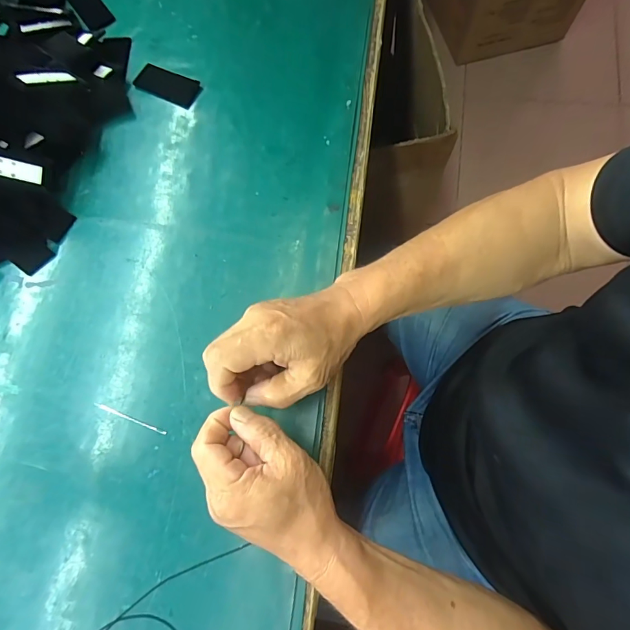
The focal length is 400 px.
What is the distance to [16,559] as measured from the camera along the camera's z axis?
0.334 m

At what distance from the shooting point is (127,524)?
0.336 metres

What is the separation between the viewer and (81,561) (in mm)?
331

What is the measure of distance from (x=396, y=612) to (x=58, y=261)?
426 millimetres

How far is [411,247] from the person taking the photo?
33.9 cm

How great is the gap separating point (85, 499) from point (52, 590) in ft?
0.234

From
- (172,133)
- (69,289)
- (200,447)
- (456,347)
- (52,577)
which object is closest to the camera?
(200,447)

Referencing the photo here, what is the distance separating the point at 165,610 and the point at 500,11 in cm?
161.7

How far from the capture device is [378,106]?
1.042 metres

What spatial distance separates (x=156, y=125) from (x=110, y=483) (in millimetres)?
371

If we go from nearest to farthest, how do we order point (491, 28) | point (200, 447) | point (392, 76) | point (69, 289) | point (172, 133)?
point (200, 447)
point (69, 289)
point (172, 133)
point (392, 76)
point (491, 28)

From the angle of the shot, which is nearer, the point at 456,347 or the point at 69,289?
the point at 69,289

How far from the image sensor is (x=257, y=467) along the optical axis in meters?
0.282

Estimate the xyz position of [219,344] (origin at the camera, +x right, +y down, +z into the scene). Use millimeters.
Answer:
(-67, 21, 282)

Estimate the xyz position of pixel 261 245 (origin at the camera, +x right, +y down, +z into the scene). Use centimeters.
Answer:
(-5.4, -7.0, 40.2)

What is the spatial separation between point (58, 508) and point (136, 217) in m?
0.280

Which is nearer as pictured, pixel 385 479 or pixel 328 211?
pixel 328 211

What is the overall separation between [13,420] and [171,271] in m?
0.196

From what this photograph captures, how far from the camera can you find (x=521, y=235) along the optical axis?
324 millimetres

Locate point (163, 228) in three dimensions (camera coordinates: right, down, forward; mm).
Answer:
(-156, -89, 412)

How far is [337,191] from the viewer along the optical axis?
40.7cm

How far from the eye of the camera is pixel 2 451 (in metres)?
0.360
